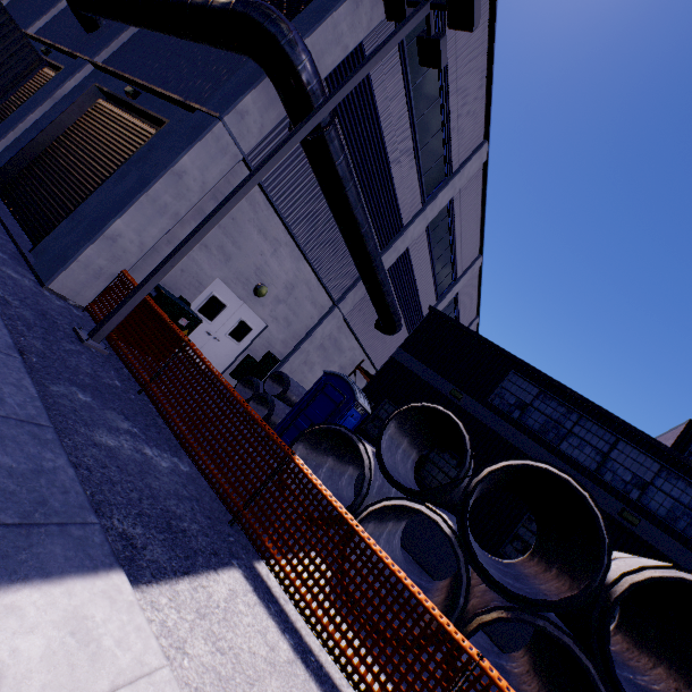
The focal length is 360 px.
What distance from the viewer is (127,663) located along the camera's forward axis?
2228 mm

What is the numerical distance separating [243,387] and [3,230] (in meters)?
7.43

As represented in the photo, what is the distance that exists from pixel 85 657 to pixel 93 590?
464 millimetres

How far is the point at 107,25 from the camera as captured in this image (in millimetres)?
13384

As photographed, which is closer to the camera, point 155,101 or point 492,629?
point 155,101

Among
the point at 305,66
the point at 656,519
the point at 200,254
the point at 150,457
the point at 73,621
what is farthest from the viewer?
the point at 656,519

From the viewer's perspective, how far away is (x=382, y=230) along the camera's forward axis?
14.6m

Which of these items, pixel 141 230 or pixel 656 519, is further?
pixel 656 519

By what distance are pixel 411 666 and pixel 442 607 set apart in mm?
3020

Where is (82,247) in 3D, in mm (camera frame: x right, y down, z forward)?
(-5391, -2004, 7432)

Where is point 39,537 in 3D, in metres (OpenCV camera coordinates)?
(-2.14, 1.33, 2.50)

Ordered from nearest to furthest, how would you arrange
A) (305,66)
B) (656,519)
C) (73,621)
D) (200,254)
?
(73,621)
(305,66)
(200,254)
(656,519)

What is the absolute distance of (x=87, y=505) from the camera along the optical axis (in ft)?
10.1

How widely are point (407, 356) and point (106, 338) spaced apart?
10509mm

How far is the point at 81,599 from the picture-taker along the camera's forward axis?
92.5 inches

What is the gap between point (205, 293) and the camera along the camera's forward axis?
10418mm

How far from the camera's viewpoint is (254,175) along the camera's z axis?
718 cm

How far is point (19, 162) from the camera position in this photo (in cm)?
1113

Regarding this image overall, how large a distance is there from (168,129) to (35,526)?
9261mm

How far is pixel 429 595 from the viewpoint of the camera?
26.6 ft

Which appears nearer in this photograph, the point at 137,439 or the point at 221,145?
the point at 137,439

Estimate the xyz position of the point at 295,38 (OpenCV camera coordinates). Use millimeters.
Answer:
(-986, -6003, 7171)

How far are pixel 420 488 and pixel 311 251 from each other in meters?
9.01
